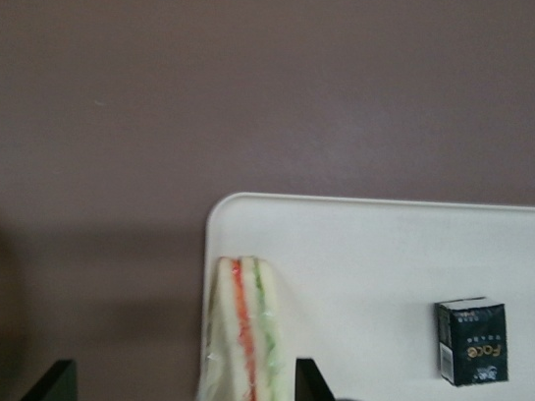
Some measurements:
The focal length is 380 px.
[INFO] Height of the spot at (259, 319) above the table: 44 millimetres.
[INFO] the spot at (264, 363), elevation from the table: 61 millimetres.
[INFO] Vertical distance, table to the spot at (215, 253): 0 millimetres.
